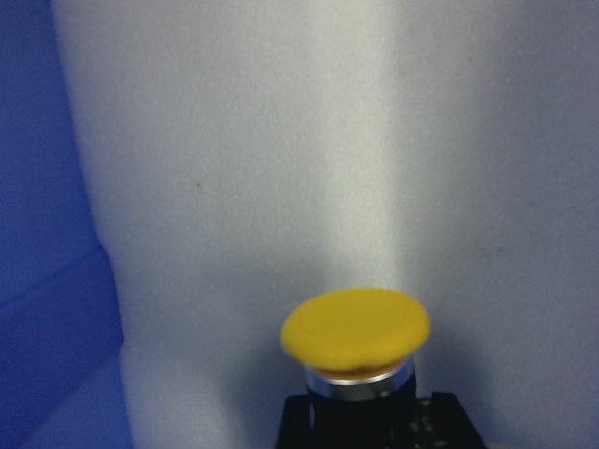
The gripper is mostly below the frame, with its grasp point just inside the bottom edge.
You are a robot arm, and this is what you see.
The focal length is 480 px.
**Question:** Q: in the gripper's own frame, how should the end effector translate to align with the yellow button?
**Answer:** 5 mm to the left, then 40 mm up.

